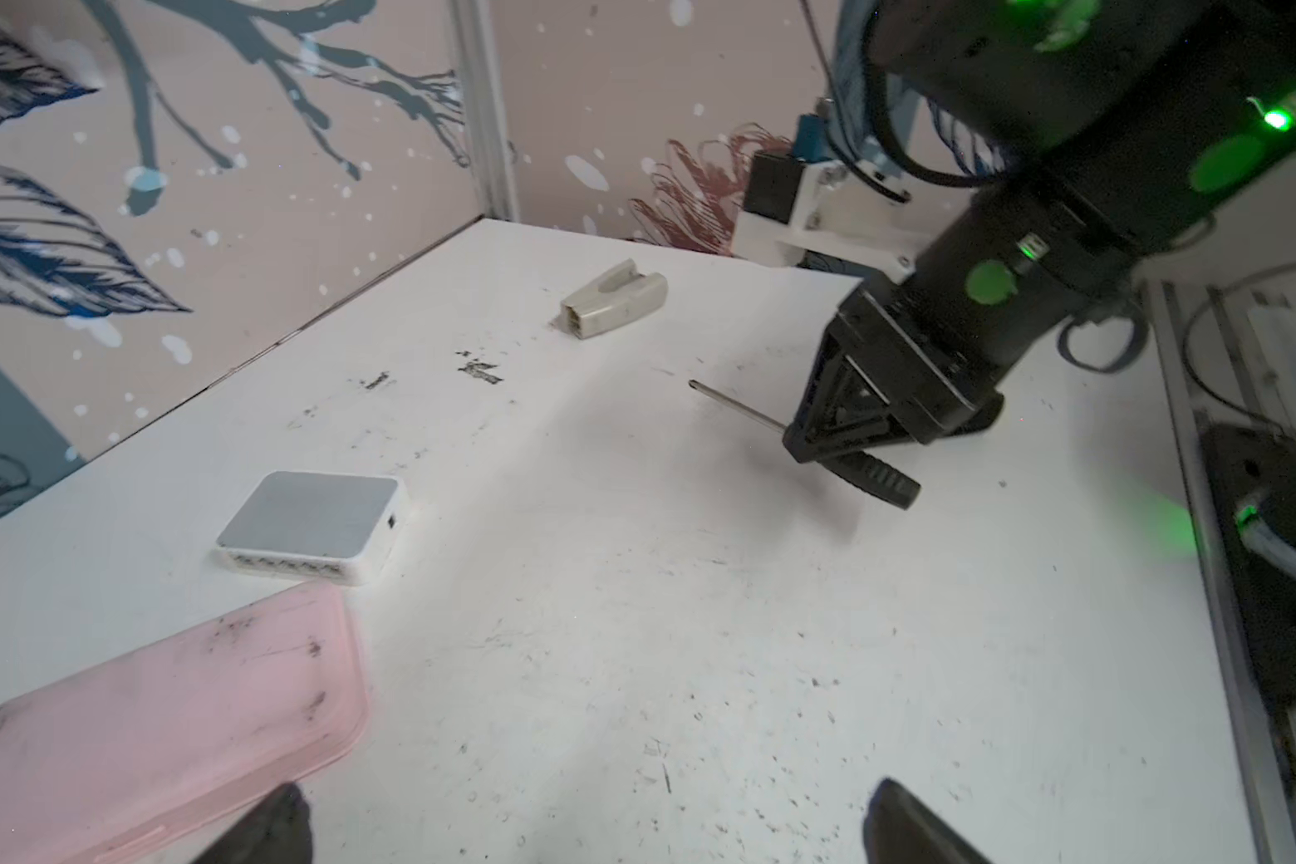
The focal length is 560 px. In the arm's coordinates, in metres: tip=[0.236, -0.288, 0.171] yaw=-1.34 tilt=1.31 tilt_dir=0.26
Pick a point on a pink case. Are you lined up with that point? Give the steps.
Pink case: at (61, 783)
Going straight down, the gripper lands: below the picture
Error right in the picture ≈ -0.232 m
Error up in the picture ≈ 0.066 m
Picture right, in the arm's axes = (cos(yaw), sin(yaw)) = (cos(-1.34), sin(-1.34)) = (0.229, -0.973)
Picture up, in the arm's axes = (-sin(yaw), cos(yaw)) = (0.973, 0.229)
Move = error right · picture right + error up · picture up = -0.232 · (0.229, -0.973) + 0.066 · (0.973, 0.229) = (0.011, 0.241) m
Goal = tip + move = (0.236, -0.288) + (0.011, 0.241) = (0.247, -0.047) m
Length of the move = √(0.011² + 0.241²) = 0.241 m
Lined up (within 0.02 m)? 0.241 ≥ 0.02, so no
